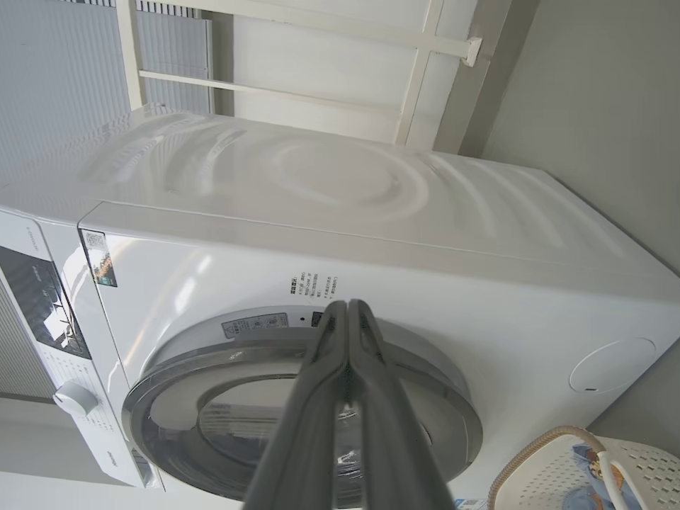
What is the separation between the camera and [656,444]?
0.430 metres

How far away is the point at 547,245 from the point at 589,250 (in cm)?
5.8

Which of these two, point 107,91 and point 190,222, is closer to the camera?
point 190,222

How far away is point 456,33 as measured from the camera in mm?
955

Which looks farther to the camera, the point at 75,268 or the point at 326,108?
the point at 326,108

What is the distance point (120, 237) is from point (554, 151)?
0.771m

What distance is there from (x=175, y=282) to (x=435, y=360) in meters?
0.272

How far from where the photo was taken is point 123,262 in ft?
1.068

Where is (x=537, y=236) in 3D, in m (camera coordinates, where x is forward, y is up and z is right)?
(0.430, 0.022, 0.241)

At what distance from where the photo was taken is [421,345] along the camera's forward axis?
14.53 inches

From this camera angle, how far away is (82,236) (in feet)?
1.020

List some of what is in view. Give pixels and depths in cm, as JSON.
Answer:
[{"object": "control dial", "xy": [74, 399], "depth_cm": 45.4}]

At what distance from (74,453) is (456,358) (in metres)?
2.265

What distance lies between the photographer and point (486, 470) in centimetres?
57.3

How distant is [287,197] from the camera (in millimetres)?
406

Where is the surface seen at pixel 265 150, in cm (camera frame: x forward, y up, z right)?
(51.2, 15.3, -10.9)

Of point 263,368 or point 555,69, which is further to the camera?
point 555,69

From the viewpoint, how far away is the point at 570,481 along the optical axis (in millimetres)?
504
